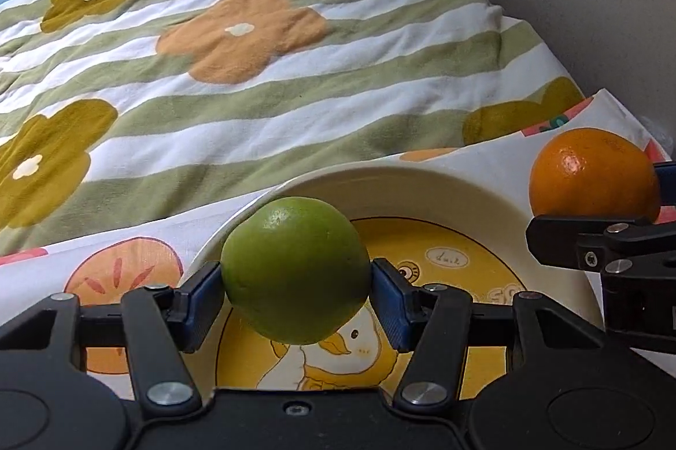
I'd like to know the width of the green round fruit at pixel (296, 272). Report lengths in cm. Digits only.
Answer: 4.6
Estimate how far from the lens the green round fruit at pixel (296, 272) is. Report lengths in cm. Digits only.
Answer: 12.5
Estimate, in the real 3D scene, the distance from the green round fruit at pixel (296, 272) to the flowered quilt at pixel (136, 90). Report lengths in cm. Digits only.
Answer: 57.2
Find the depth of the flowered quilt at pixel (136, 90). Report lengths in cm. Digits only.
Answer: 61.8
